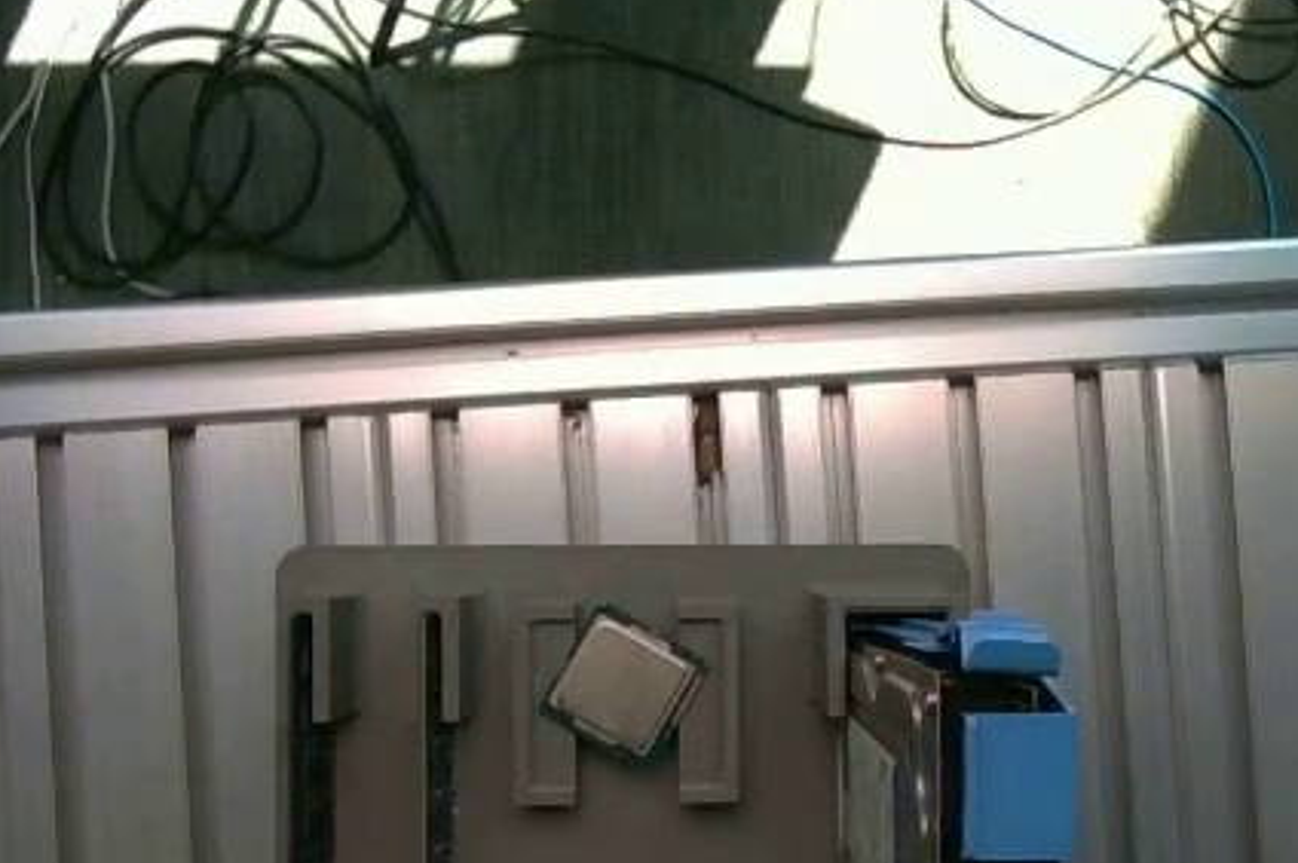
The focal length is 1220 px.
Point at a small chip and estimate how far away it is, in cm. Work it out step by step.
Position in the image: (626, 690)
Opposite edges: (570, 655), (679, 718)
Apparent size = √((679 - 570)² + (718 - 655)²) = 126 px
Actual size ≈ 3.6 cm
Distance from the camera = focal length · actual size / apparent size = 1220 · 3.6 / 126 = 34.9 cm
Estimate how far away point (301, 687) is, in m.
0.336
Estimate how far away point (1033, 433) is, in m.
0.379
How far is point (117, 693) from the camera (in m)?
0.362
